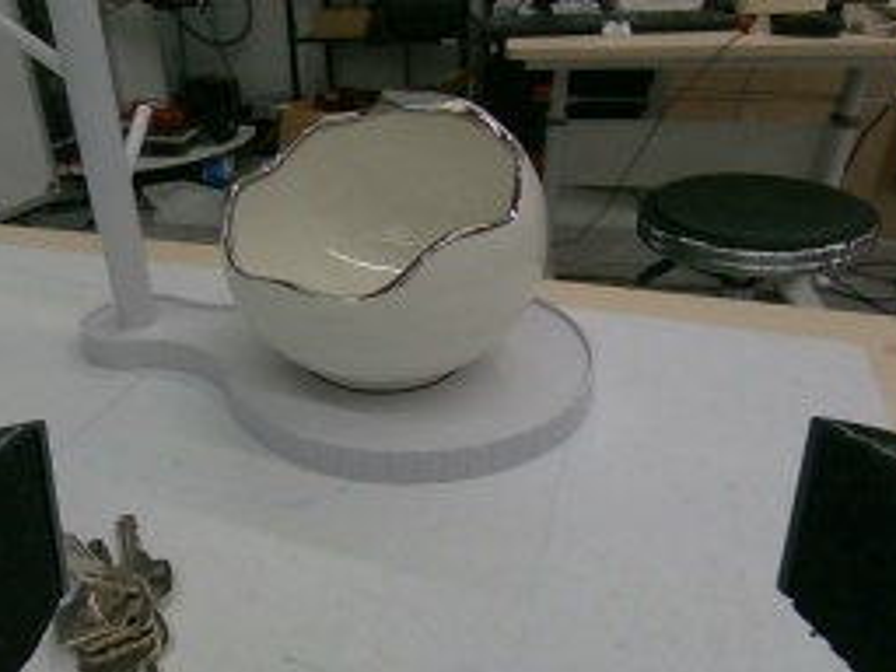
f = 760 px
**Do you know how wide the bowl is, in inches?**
4.9 in

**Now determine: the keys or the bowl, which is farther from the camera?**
the bowl

